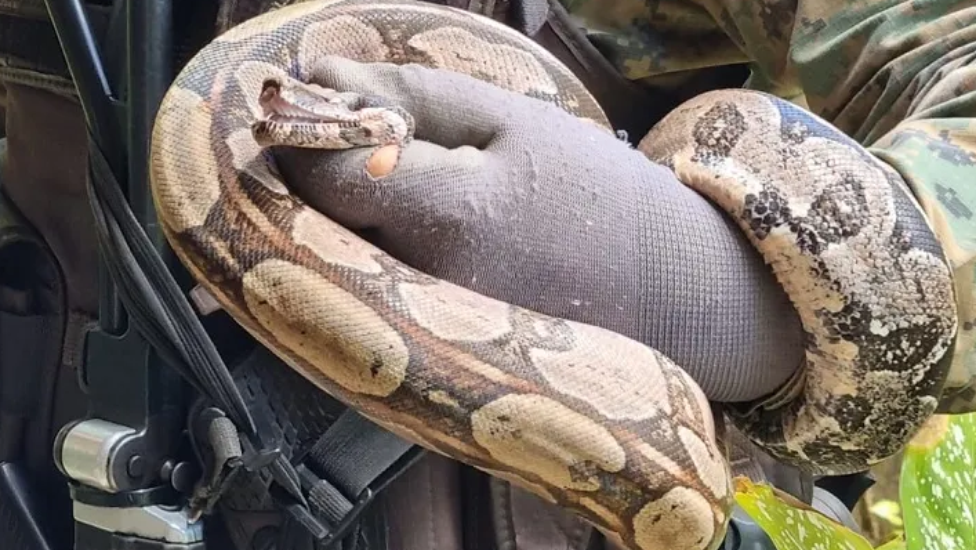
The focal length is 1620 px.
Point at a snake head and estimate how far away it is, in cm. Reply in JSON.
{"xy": [325, 118], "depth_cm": 61.9}
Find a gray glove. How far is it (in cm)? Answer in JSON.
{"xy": [555, 224], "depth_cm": 62.7}
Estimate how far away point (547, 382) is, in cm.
61.2
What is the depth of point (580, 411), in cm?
61.2
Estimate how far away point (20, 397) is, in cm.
90.0
